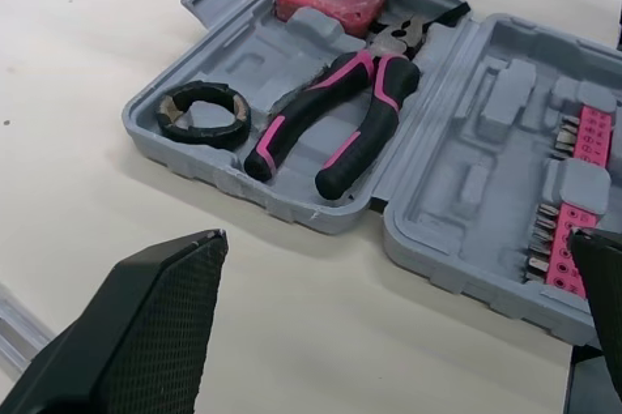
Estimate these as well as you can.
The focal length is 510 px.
Q1. the black tape roll, width
A1. 44mm.

